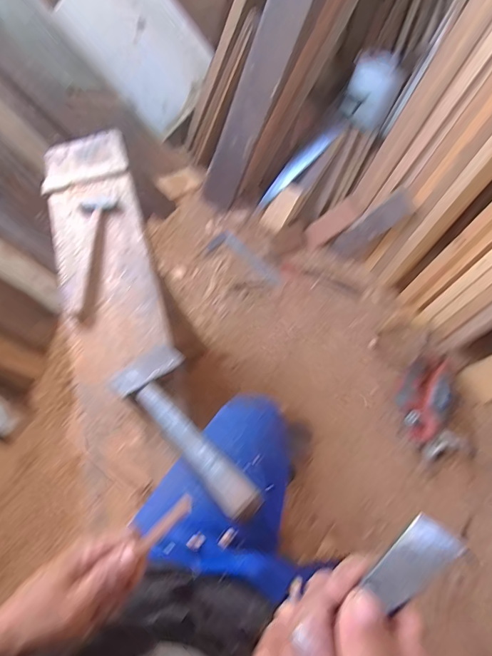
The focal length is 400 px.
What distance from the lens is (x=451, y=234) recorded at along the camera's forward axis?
1182 millimetres

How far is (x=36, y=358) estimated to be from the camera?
3.898ft

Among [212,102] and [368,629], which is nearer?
[368,629]

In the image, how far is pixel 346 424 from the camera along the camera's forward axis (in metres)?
1.237

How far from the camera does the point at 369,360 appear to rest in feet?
4.372

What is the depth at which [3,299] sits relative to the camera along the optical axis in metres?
1.072

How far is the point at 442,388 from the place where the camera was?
1.132 m

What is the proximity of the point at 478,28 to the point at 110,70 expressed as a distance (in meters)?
1.160

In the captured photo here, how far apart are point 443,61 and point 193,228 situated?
2.964ft

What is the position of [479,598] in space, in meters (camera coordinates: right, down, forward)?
(0.602, 0.697, 1.043)

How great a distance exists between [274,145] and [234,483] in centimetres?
127.3

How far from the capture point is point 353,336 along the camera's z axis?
137.8 centimetres

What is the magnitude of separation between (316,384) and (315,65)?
3.320ft

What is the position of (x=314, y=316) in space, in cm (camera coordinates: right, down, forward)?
(24.0, -4.1, 141.4)

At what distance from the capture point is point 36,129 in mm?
1202

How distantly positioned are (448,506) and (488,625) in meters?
0.278

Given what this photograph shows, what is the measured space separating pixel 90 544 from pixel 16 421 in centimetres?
85.0

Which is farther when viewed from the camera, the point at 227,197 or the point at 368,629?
the point at 227,197

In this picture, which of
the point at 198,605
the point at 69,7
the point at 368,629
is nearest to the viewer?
the point at 368,629

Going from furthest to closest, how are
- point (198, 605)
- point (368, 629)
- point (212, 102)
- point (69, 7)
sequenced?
point (212, 102) > point (69, 7) > point (198, 605) > point (368, 629)

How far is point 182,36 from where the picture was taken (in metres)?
1.454

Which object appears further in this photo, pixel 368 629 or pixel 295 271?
pixel 295 271

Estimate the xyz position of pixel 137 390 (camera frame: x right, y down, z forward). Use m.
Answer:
(-0.175, 0.101, 0.655)
